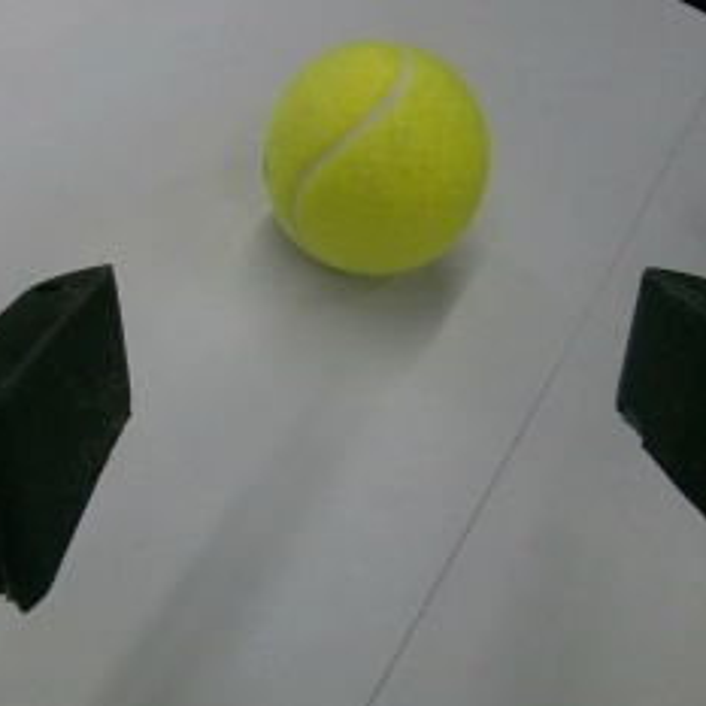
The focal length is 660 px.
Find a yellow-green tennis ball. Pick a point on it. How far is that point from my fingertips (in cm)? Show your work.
Where the fingertips would meet: pixel (362, 335), depth ≈ 10.8 cm
Yellow-green tennis ball: pixel (374, 137), depth ≈ 16.9 cm
Forward = object depth - fingertip depth = 16.9 - 10.8 = 6.1 cm
Right of the fingertips ≈ 0.6 cm
Down from the fingertips ≈ -5.4 cm
Distance = sqrt(forward^2 + right^2 + down^2) = sqrt(6.1^2 + 0.6^2 + (-5.4)^2) = 8.2 cm
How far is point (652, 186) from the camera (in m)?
0.273
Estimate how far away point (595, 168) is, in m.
0.272
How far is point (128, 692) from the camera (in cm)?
14.4
